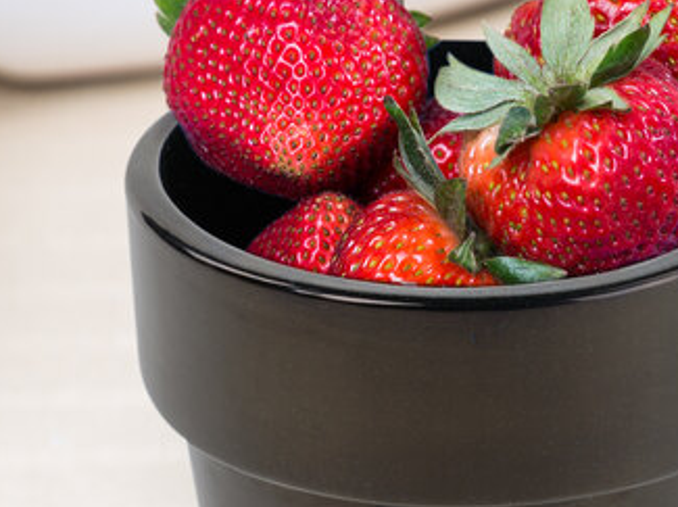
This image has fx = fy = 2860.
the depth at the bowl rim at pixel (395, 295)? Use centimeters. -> 41.8 cm or so.
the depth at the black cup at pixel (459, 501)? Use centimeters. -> Roughly 43.2 cm from the viewpoint.
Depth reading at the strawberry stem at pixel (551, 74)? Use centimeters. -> Depth: 42.6 cm.
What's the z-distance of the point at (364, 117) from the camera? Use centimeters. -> Close to 45.0 cm.
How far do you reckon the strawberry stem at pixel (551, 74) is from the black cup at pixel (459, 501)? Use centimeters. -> 6.6 cm
